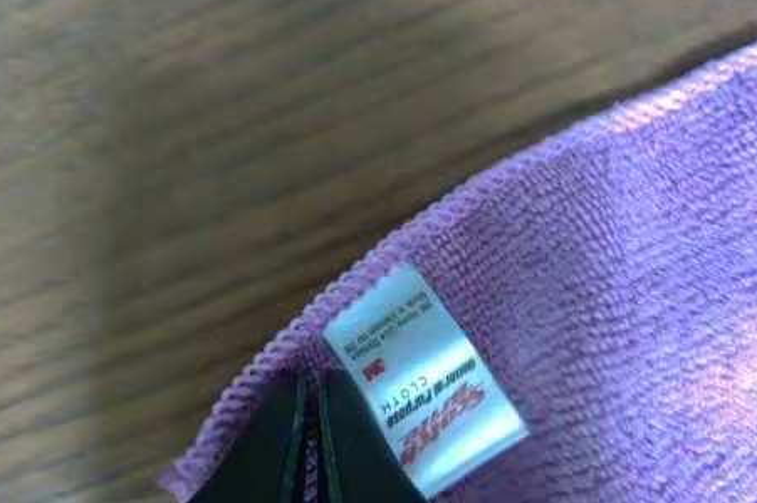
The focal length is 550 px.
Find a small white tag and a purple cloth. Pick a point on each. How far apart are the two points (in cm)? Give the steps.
Small white tag: pixel (443, 411), depth ~ 9.0 cm
Purple cloth: pixel (626, 259), depth ~ 9.5 cm
Difference in the image plane ~ 4.2 cm
Depth difference = 9.5 - 9.0 = 0.5 cm
Straight-line distance = sqrt(difference in the image plane**2 + depth difference**2) = sqrt(4.2**2 + 0.5**2) = 4.2 cm
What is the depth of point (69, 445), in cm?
10.2
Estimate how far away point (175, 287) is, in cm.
10.2
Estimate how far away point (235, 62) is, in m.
0.103
